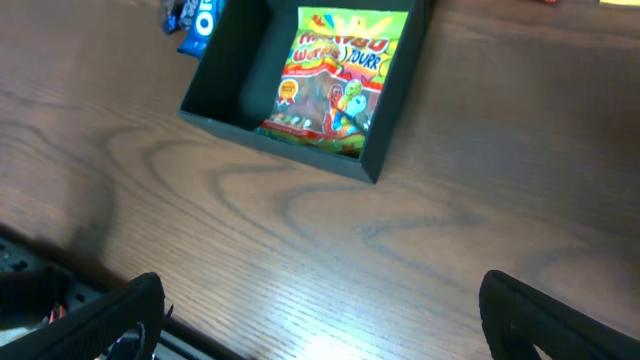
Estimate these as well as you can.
Question: Laying a cloth over one half of the frame, right or left, which half leaves the glossy blue cookie packet @ (194,38) covered?
Answer: Left

Question: If a plan requires the glossy blue cookie packet @ (194,38) to be right of the gripper in the camera view, is that requirement met?
Answer: No

